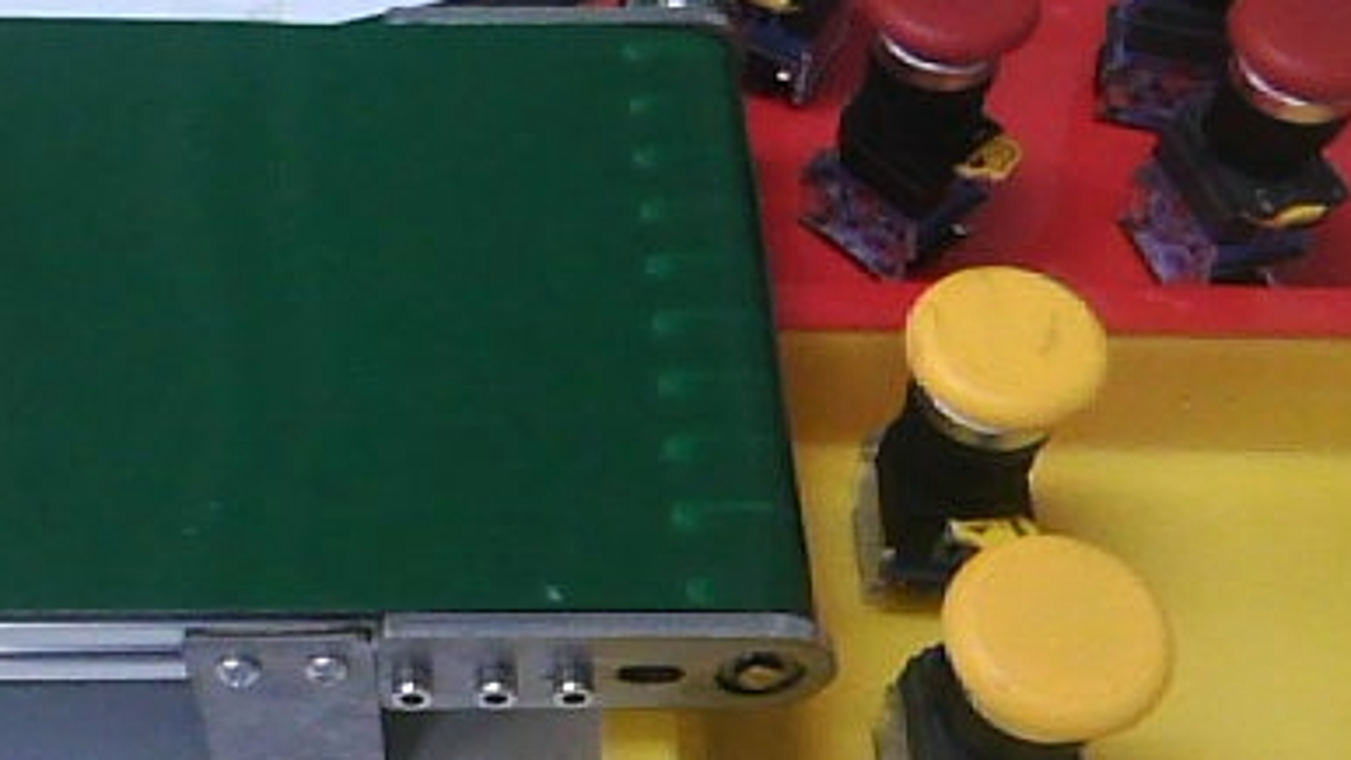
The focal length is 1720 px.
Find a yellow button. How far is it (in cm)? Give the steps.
Location: (1055, 632)
Endpoints: (957, 671), (1156, 605)
Span in pixels = √((1156 - 957)² + (671 - 605)²) = 210 px
Real span ≈ 3.6 cm
Depth = focal length × real span / span in pixels = 1720 × 3.6 / 210 = 29.5 cm
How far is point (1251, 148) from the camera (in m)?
0.389
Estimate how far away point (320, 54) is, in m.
0.370
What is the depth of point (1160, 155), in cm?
41.7
